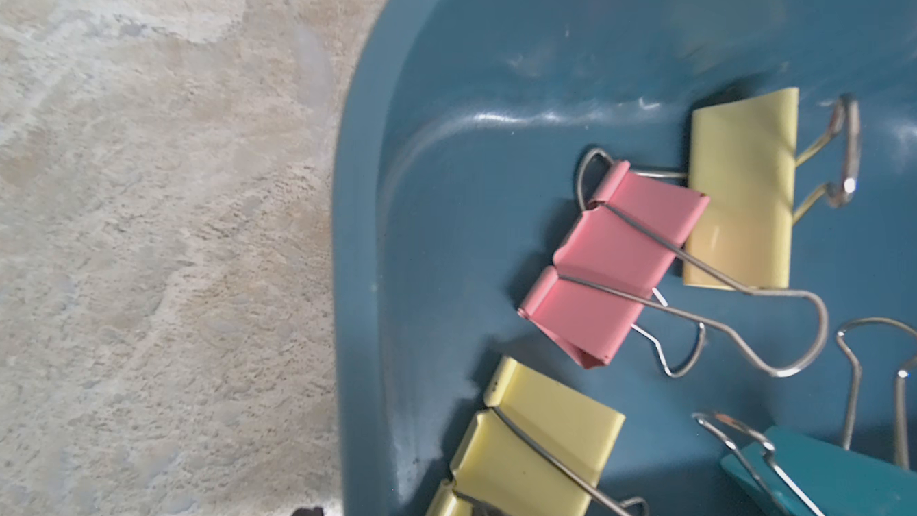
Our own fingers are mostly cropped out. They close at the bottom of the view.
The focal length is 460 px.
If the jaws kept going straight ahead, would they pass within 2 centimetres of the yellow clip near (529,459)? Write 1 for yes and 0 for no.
0
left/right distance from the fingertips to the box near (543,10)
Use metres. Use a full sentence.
The side offset from the fingertips to the box near (543,10) works out to 0.029 metres right.
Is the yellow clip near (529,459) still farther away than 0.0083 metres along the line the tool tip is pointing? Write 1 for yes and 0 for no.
1
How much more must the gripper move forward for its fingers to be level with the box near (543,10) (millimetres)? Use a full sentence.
The gripper's remaining advance to be level with the box near (543,10) is 47 millimetres.
